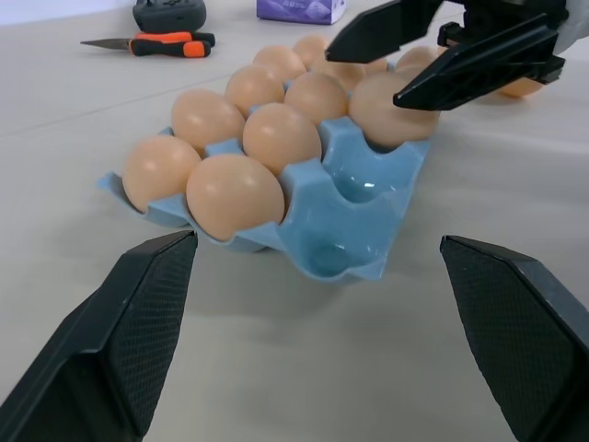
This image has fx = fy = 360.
* **larger camera distance pixel [167, 51] or pixel [503, 280]:** pixel [167, 51]
* **pixel [533, 104] camera range (centimeters):** 31
* **pixel [190, 94] depth (centimeters):** 21
* **pixel [483, 53] z-depth (centimeters):** 16
* **pixel [116, 313] depth (from camera) (centimeters):** 6
* **3D distance between pixel [371, 172] and pixel [533, 104] (centimeters):** 21
* **range to pixel [371, 172] (centimeters):** 21
